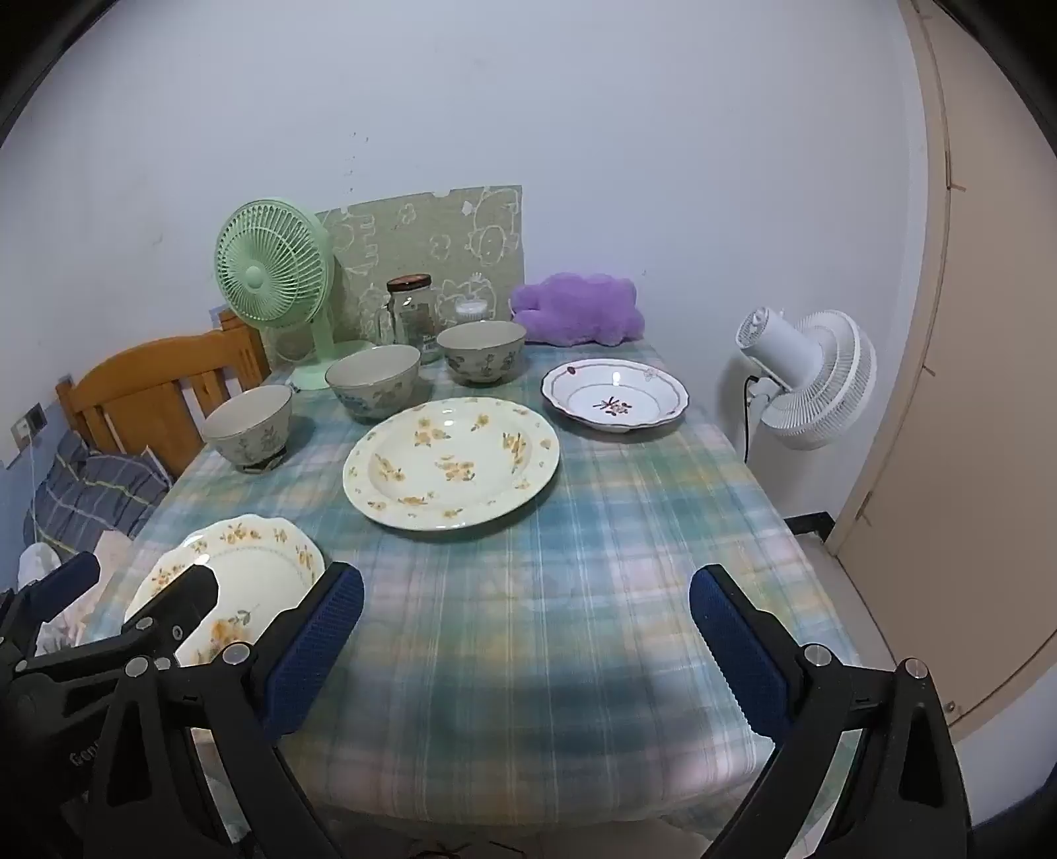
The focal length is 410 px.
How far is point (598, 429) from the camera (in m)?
0.445
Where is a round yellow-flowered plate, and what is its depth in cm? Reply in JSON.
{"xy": [265, 565], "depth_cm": 28.7}
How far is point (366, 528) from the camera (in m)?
0.342
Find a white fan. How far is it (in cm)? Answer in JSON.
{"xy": [820, 362], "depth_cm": 58.2}
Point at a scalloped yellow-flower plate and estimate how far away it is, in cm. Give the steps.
Position in the image: (464, 460)
Edges: (343, 483), (558, 445)
Size in pixels = √((558 − 343)² + (483 − 445)²) = 218 px
Actual size ≈ 20.4 cm
Distance from the camera = focal length × actual size ÷ size in pixels = 410 × 20.4 ÷ 218 = 38.4 cm
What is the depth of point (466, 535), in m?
0.336
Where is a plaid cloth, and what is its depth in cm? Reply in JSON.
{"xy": [526, 669], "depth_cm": 23.5}
